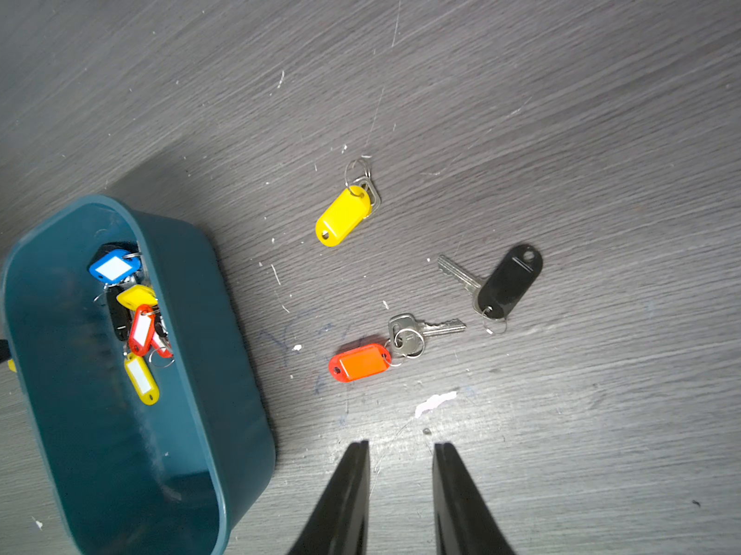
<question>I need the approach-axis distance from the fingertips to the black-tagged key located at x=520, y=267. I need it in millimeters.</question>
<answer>114 millimeters.</answer>
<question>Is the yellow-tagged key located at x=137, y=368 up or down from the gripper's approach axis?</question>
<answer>Down.</answer>
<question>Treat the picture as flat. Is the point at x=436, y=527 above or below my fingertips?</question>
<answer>Below.</answer>
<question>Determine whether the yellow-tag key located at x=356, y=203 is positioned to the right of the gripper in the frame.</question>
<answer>No.</answer>
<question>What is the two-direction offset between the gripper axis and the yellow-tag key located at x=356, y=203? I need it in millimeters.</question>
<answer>40 millimeters to the left and 35 millimeters up.</answer>
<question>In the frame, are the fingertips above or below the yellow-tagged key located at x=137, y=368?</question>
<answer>Below.</answer>
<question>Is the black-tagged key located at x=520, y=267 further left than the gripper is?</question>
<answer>No.</answer>
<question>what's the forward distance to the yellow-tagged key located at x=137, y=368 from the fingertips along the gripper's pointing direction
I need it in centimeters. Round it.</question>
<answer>15 centimeters.</answer>
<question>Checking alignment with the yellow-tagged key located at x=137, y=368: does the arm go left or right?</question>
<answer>Left.</answer>
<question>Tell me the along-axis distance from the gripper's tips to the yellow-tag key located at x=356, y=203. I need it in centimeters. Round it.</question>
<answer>15 centimeters.</answer>
